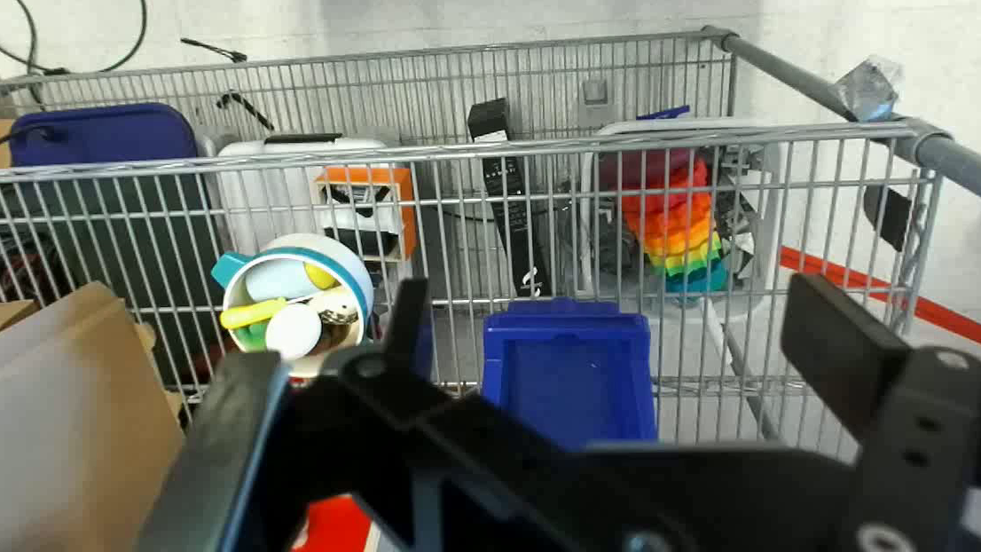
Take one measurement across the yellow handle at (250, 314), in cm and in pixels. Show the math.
Actual span ≈ 5.5 cm
Edges: (220, 321), (284, 307)
Span in pixels = √((284 − 220)² + (321 − 307)²) = 66 px
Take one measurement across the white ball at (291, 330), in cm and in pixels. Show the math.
Actual span ≈ 4.2 cm
Edges: (275, 314), (310, 349)
Span in pixels = √((310 − 275)² + (349 − 314)²) = 49 px
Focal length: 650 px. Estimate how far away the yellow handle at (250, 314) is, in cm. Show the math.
Depth = focal length × actual span ÷ span in pixels = 650 × 5.5 ÷ 66 = 54.2 cm
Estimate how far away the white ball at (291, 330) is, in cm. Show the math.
Depth = focal length × actual span ÷ span in pixels = 650 × 4.2 ÷ 49 = 55.7 cm
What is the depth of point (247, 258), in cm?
56.4
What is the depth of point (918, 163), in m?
0.518
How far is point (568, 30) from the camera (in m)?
1.189
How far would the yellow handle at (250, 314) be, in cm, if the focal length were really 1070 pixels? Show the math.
Depth = focal length × actual span ÷ span in pixels = 1070 × 5.5 ÷ 66 = 89.2 cm
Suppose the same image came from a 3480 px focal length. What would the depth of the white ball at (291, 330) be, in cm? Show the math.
Depth = focal length × actual span ÷ span in pixels = 3480 × 4.2 ÷ 49 = 298.3 cm
